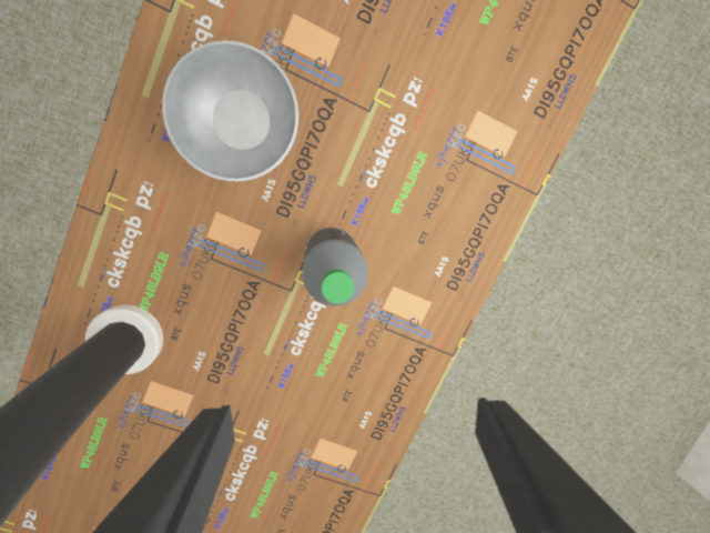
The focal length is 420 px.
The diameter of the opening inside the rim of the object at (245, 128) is 5.3 inches.
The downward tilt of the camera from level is 76°.
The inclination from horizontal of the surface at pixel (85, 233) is 0°.
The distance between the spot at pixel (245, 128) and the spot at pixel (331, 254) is 8.2 inches.
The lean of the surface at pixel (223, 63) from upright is 32°.
